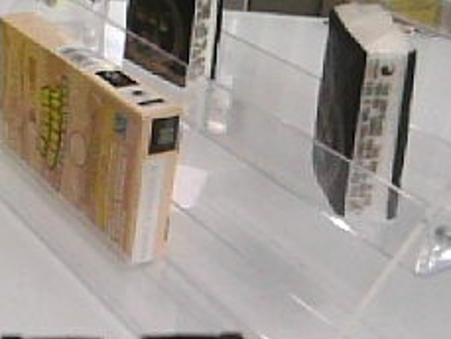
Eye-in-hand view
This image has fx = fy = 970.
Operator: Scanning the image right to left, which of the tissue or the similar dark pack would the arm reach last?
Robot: the similar dark pack
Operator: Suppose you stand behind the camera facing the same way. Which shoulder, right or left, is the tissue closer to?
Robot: right
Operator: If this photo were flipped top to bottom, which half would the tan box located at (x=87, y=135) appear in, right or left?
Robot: left
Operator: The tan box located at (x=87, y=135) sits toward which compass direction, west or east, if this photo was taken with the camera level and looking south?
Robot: east
